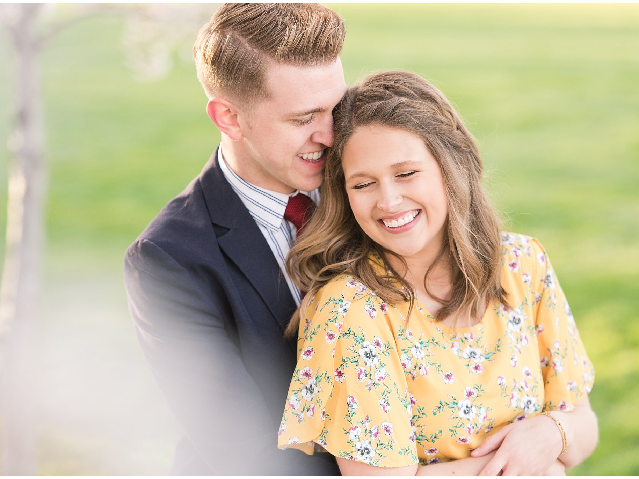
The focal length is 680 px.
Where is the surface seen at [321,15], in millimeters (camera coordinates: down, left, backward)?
(-774, -6, -2346)

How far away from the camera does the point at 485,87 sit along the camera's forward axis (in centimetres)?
989

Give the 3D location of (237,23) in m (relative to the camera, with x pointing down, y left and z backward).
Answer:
(-0.75, 0.29, -2.37)

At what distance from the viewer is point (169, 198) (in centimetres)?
708

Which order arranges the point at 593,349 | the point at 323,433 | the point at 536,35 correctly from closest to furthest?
the point at 323,433
the point at 593,349
the point at 536,35

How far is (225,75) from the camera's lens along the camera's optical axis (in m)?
2.44

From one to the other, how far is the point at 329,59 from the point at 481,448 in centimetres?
136

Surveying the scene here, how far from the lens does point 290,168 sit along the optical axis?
7.78ft

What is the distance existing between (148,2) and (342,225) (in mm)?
1741

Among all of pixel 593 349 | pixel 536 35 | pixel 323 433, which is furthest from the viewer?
pixel 536 35

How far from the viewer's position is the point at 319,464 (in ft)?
7.27

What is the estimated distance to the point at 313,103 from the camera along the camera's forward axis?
2.27m

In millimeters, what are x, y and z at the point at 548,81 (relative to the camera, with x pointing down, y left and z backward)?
(-2296, -3328, -9859)

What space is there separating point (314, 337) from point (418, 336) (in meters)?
0.33

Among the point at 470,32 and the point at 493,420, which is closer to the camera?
the point at 493,420

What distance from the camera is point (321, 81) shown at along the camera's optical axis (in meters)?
2.29

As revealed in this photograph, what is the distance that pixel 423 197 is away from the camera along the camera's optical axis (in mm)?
2083

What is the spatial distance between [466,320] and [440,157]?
53 cm

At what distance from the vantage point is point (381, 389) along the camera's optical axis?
1936mm

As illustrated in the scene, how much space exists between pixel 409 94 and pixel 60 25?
77.9 inches

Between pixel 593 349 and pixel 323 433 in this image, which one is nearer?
pixel 323 433

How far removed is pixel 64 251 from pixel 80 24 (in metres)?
6.72
